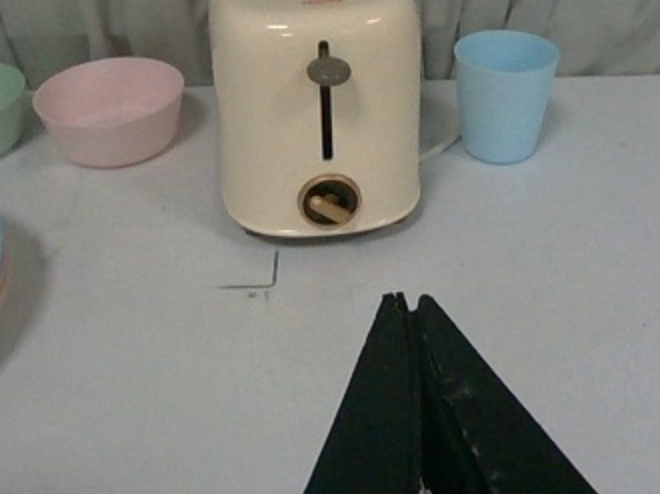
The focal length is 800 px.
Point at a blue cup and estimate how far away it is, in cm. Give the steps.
Position in the image: (507, 111)
Endpoints: (507, 31), (507, 163)
Size in the image = 163 - 31 = 132 px
Real size ≈ 10.4 cm
Depth = focal length × real size / size in the image = 800 × 10.4 / 132 = 63.0 cm
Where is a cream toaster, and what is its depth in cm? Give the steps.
Position in the image: (317, 63)
Endpoints: (214, 81), (420, 73)
Size in the image = √((420 - 214)² + (81 - 73)²) = 206 px
Real size ≈ 12.6 cm
Depth = focal length × real size / size in the image = 800 × 12.6 / 206 = 48.9 cm
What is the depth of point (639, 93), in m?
0.707
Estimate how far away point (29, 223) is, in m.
0.568
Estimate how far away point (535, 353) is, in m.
0.448
